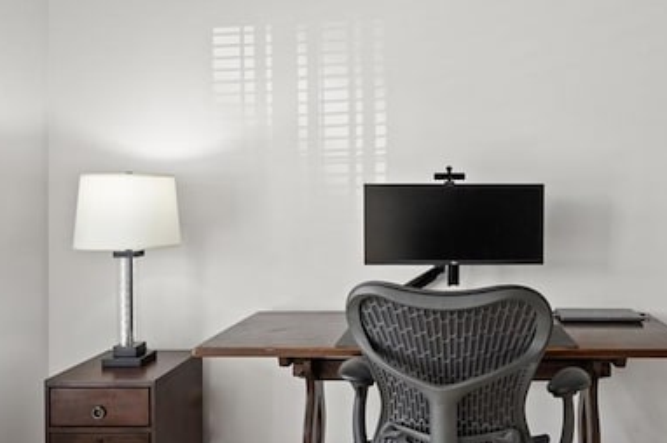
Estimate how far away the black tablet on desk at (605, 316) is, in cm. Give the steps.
Edges: (554, 316), (646, 316)
Physical size ≈ 36.2 cm
Apparent size = 646 − 554 = 92 px
Focal length ≈ 730 px
Depth = focal length × physical size ÷ apparent size = 730 × 36.2 ÷ 92 = 287.2 cm
